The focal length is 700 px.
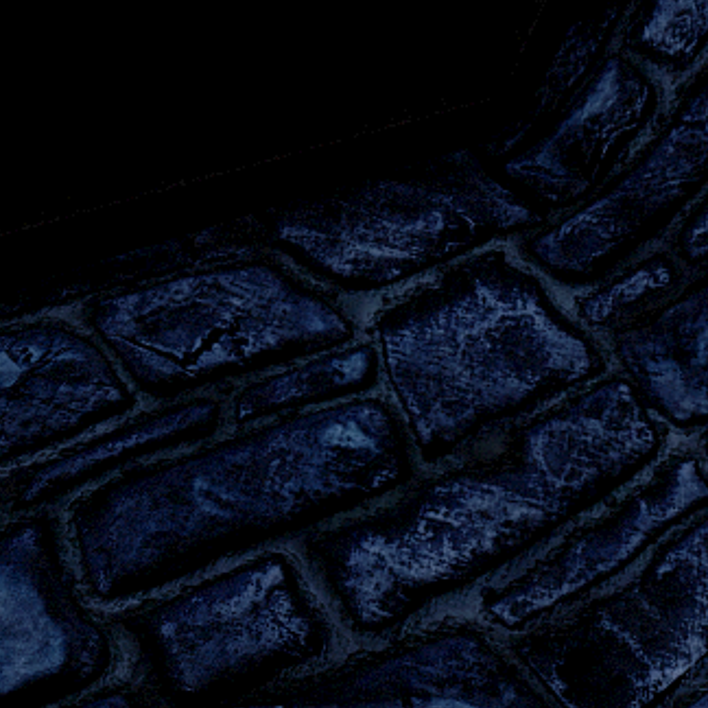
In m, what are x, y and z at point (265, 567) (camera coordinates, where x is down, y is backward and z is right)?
(0.59, -1.85, -0.25)

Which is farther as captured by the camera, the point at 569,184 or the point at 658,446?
the point at 569,184

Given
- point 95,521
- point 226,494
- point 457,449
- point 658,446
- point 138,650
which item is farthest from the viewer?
point 658,446

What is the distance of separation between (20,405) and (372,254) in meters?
1.37

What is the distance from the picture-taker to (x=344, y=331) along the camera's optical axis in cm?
243

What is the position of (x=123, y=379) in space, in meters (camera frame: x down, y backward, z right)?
(0.08, -2.10, -0.72)

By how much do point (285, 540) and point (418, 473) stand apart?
1.58ft

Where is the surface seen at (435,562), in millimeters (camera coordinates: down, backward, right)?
(603, -1981, 225)

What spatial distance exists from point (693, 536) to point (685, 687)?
1.59ft

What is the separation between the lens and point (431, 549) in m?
2.00

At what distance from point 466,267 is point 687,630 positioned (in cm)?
143

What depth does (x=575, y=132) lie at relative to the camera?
3141 mm

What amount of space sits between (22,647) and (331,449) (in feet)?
3.30

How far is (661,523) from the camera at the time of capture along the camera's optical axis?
225 cm

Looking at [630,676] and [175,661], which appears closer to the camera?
[175,661]

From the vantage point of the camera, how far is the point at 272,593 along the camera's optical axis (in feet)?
5.93

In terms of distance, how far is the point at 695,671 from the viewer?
6.47 ft

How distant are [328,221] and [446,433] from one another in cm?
98

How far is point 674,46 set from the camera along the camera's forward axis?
9.22 ft

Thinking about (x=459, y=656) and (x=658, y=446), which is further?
(x=658, y=446)

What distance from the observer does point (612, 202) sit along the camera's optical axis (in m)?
3.04

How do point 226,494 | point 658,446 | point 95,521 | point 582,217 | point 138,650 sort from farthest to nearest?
point 582,217, point 658,446, point 226,494, point 95,521, point 138,650

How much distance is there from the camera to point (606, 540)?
216cm
